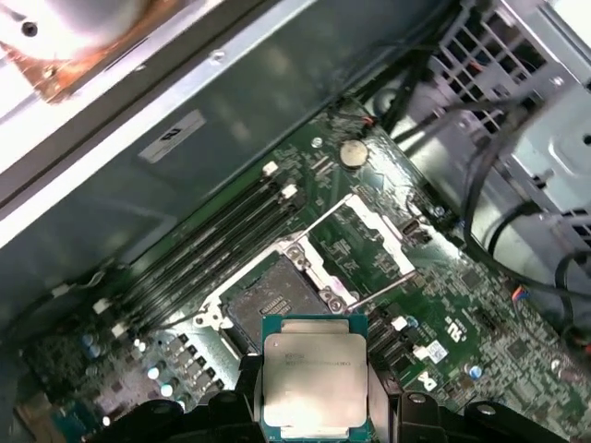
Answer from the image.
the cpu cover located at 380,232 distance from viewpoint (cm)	26.3
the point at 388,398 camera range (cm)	11.3
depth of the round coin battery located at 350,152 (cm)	26.1
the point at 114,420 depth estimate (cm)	25.2
